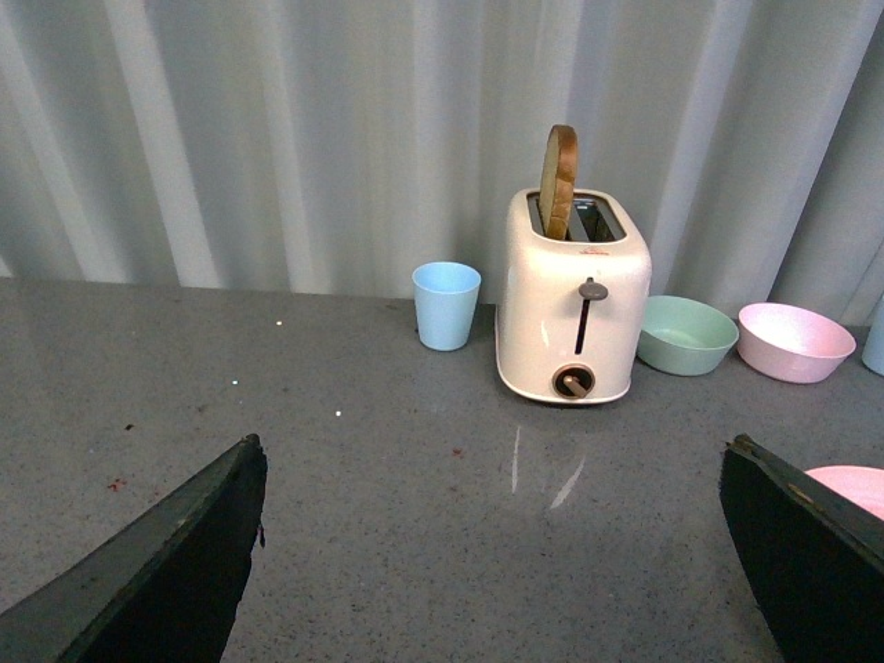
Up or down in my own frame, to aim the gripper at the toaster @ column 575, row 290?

It's down.

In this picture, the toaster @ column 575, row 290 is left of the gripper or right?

Easy: right.

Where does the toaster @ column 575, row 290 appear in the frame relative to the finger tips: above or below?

In the frame, the toaster @ column 575, row 290 is above the finger tips.

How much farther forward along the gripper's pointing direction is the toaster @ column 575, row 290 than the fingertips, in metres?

I'd say 0.359 m.

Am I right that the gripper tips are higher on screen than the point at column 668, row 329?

No.

